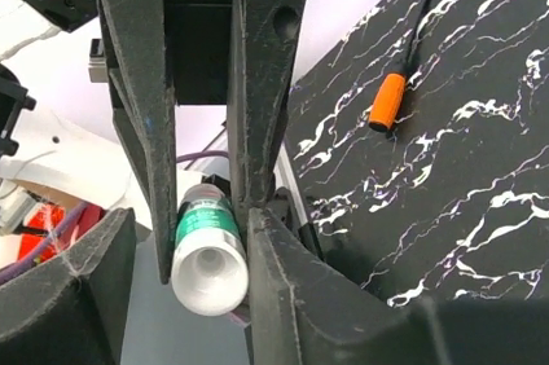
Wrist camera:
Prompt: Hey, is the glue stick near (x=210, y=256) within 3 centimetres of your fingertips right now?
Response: Yes

